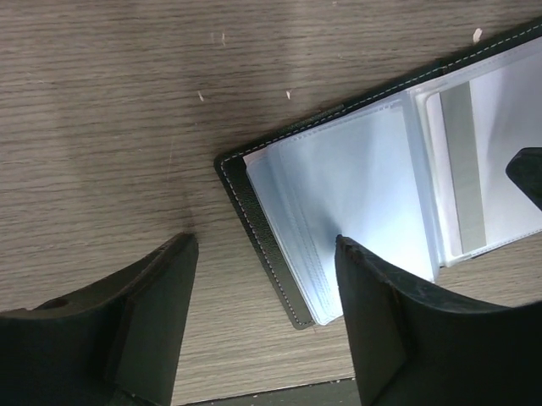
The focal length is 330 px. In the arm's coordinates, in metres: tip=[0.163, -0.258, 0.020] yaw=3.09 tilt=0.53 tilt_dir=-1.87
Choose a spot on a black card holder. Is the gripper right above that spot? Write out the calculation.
Black card holder: at (230, 167)
Going straight down, the gripper lands at: (262, 239)
Error right in the picture ≈ -0.013 m
Error up in the picture ≈ 0.035 m
Picture right, in the arm's axes = (cos(yaw), sin(yaw)) = (cos(3.09), sin(3.09)) = (-0.999, 0.052)
Picture up, in the arm's axes = (-sin(yaw), cos(yaw)) = (-0.052, -0.999)
Move = error right * picture right + error up * picture up = -0.013 * (-0.999, 0.052) + 0.035 * (-0.052, -0.999) = (0.011, -0.036) m
Target = tip + move = (0.163, -0.258) + (0.011, -0.036) = (0.174, -0.294) m
Distance to move = sqrt(0.011^2 + (-0.036)^2) = 0.038 m
Lined up (within 0.02 m)? 0.038 >= 0.02, so no
